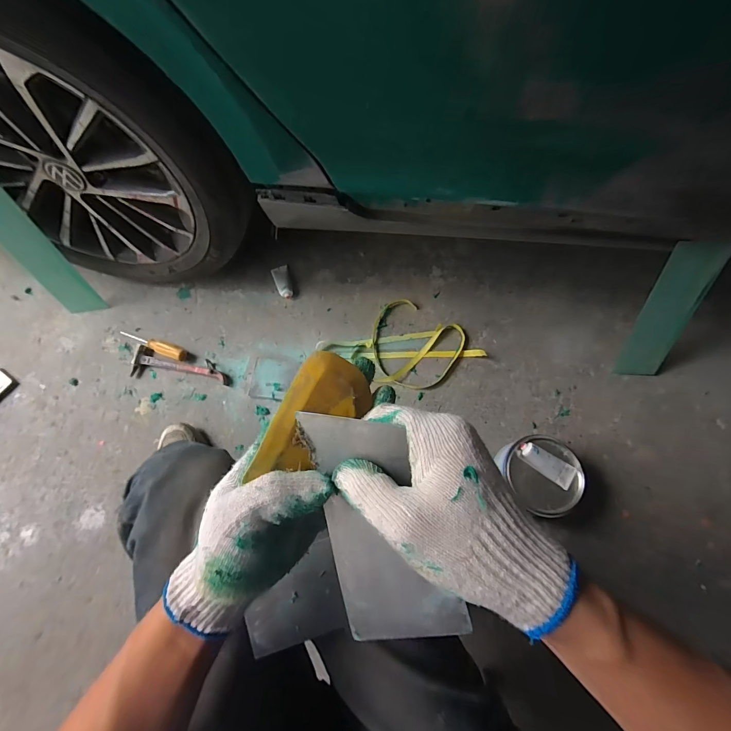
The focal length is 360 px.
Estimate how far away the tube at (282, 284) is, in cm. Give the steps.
Edges: (278, 266), (289, 299)
Actual size ≈ 9.0 cm
Apparent size = √((289 - 278)² + (299 - 266)²) = 35 px
Depth = focal length × actual size / apparent size = 360 × 9.0 / 35 = 92.6 cm
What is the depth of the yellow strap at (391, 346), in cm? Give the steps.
Edges: (316, 348), (487, 356)
Actual size ≈ 41.5 cm
Apparent size = √((487 - 316)² + (356 - 348)²) = 171 px
Depth = focal length × actual size / apparent size = 360 × 41.5 / 171 = 87.4 cm
